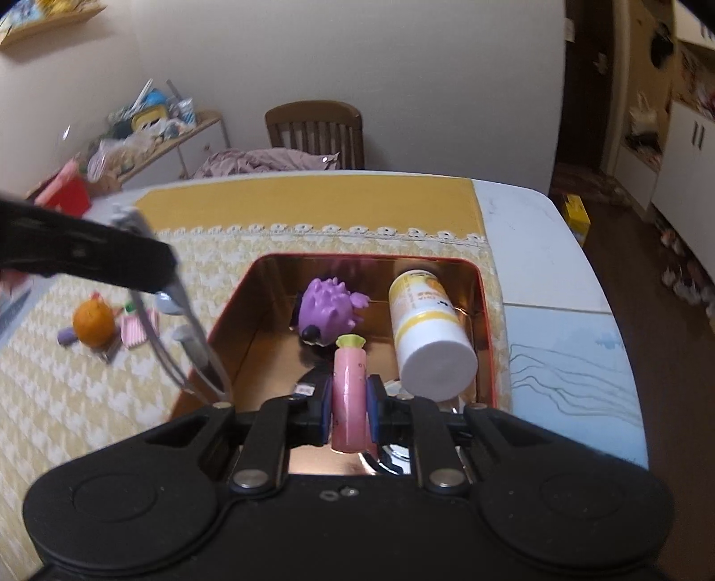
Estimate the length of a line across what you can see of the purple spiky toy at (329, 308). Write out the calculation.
True size: about 5.2 cm
Opposite edges: (308, 343), (344, 284)
Apparent size = sqrt((344 - 308)^2 + (343 - 284)^2) = 69 px
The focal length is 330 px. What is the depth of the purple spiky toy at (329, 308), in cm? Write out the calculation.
Distance from the camera = focal length * true size / apparent size = 330 * 5.2 / 69 = 24.9 cm
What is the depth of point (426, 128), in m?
1.032
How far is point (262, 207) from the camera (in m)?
0.472
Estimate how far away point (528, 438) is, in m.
0.070
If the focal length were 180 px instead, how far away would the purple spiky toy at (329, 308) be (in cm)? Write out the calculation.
Distance from the camera = focal length * true size / apparent size = 180 * 5.2 / 69 = 13.6 cm
